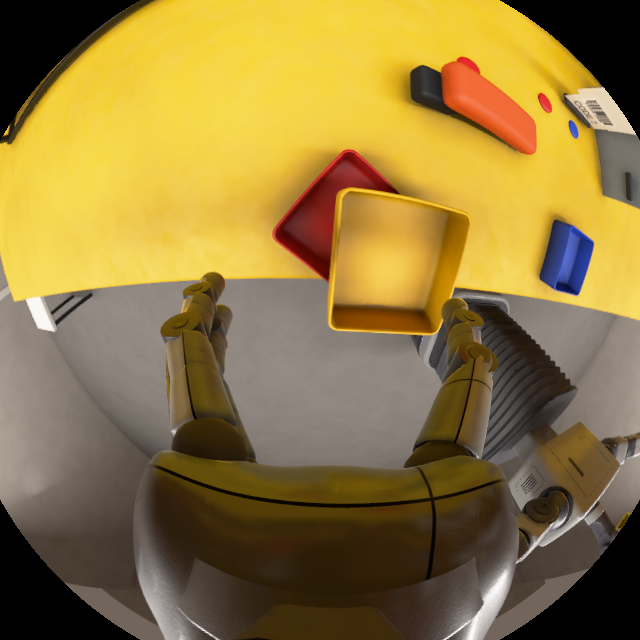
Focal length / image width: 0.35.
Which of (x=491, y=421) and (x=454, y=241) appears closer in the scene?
(x=454, y=241)

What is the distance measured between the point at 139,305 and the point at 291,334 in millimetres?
1081

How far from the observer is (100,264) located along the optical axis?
25.5 cm

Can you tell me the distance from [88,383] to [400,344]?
12.962 ft

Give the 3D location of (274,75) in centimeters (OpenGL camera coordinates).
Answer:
(-5.2, 27.9, -13.6)

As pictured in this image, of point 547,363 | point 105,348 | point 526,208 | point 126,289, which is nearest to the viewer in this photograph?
point 526,208

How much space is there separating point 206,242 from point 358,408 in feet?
5.427

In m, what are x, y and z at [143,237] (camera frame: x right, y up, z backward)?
(-0.263, 0.123, -0.239)

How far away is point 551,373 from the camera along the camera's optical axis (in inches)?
16.89

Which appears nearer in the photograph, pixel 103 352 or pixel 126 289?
pixel 126 289

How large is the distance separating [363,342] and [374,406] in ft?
2.210

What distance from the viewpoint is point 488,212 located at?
21.5 cm

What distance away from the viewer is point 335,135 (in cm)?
18.4

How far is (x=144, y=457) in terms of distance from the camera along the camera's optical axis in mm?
3084

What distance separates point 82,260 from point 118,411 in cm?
345.6

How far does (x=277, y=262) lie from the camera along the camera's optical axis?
0.879ft

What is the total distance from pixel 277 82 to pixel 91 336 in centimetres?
253.0

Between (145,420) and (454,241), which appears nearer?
(454,241)

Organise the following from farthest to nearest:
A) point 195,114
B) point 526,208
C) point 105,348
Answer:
point 105,348 → point 526,208 → point 195,114

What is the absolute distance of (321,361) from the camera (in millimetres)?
1354

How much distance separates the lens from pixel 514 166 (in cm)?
17.0

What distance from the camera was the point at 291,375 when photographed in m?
1.428

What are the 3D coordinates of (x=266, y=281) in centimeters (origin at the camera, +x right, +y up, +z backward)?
(-26.7, 19.2, -107.2)
